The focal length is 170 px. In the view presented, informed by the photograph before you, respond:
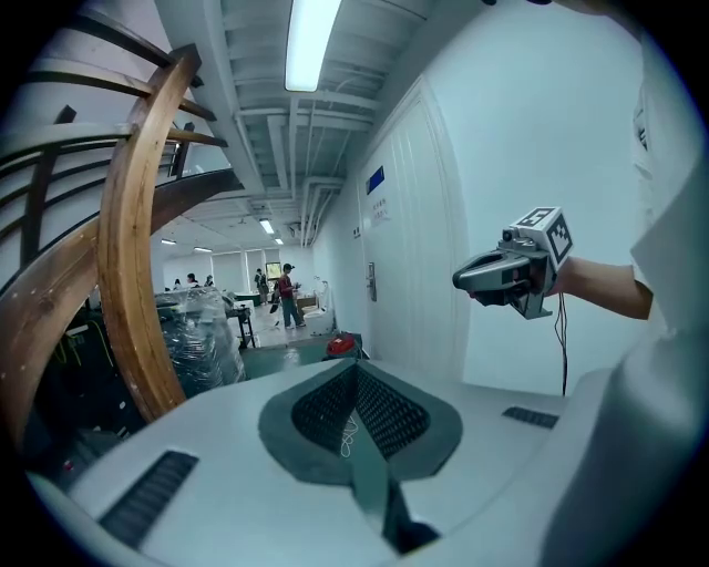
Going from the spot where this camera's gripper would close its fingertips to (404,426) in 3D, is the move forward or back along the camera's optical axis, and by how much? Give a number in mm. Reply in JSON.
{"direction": "back", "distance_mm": 43}

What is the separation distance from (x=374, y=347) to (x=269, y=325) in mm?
3262

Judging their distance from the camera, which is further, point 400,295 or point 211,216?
point 211,216

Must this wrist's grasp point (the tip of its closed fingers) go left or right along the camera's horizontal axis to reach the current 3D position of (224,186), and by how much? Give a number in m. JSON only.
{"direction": "left", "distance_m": 1.287}

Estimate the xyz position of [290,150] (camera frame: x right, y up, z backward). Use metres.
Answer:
(-0.596, 1.202, -1.267)

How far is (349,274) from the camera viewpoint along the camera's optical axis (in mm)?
2170

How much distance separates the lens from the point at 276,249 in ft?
14.79

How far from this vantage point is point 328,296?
3833 millimetres

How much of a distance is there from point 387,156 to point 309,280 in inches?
150.68

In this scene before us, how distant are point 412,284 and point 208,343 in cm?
136.2

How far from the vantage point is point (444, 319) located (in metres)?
0.74

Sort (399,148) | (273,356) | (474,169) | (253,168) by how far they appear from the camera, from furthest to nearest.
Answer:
(273,356) > (253,168) > (399,148) > (474,169)

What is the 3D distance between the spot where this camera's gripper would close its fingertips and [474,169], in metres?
0.74

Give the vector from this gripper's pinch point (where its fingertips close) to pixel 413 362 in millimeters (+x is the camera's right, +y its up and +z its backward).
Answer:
(379, -499, -889)

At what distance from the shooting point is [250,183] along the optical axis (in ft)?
5.91

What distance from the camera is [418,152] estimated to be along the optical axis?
28.40 inches

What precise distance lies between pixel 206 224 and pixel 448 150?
4.87 m

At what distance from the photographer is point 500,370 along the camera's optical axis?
0.46 metres

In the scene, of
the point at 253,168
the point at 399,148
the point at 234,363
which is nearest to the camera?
the point at 399,148

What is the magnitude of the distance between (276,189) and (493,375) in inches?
114.91

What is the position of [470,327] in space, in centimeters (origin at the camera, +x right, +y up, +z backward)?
(47.9, -20.1, -60.0)

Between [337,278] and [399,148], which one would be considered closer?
[399,148]

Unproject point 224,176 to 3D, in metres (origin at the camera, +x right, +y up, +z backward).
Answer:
(-1.297, 1.020, -1.249)

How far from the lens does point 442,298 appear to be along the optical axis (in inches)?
29.17

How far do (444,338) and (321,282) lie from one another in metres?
3.78

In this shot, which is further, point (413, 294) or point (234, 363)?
point (234, 363)

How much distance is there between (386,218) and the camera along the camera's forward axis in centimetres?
113.1
